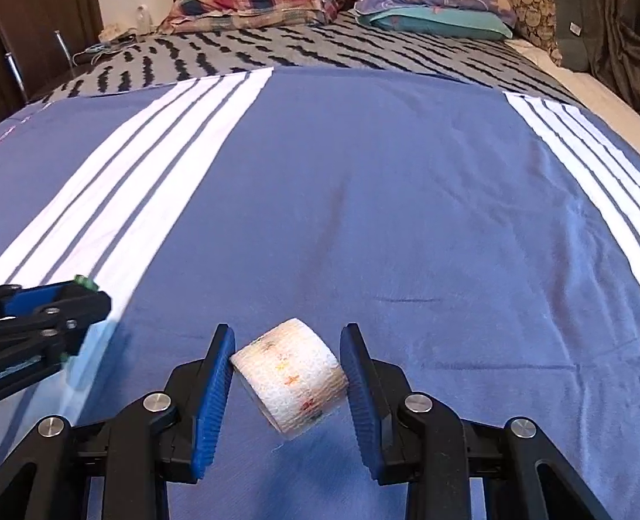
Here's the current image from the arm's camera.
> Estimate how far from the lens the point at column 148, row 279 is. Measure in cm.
Approx. 25.0 centimetres
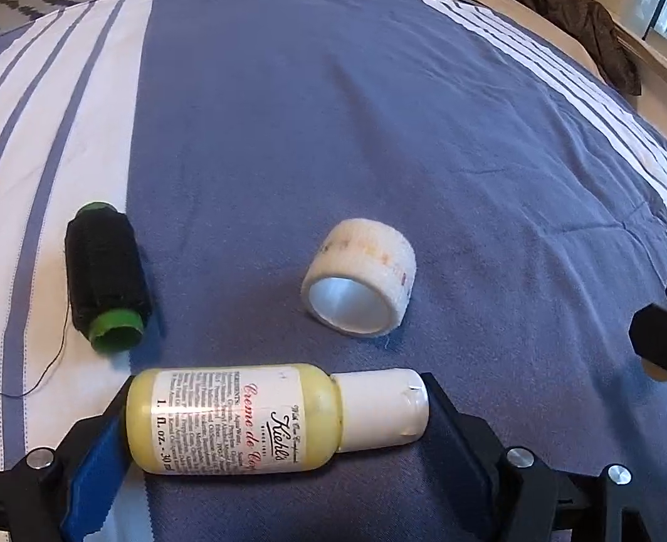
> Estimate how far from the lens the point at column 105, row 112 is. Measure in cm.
Approx. 19.9 centimetres
